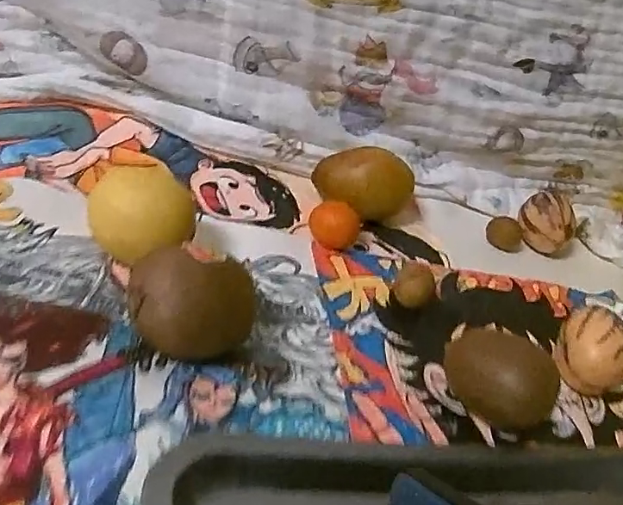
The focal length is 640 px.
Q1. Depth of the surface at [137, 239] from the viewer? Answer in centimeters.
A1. about 32.8 centimeters

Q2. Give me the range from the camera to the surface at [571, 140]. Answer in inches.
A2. about 20.8 inches

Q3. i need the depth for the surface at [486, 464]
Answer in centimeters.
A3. about 28.6 centimeters

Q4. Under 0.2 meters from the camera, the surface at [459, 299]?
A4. no

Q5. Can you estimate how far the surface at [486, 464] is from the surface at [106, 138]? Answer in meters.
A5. about 0.330 meters

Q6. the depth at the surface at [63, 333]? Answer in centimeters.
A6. about 27.9 centimeters

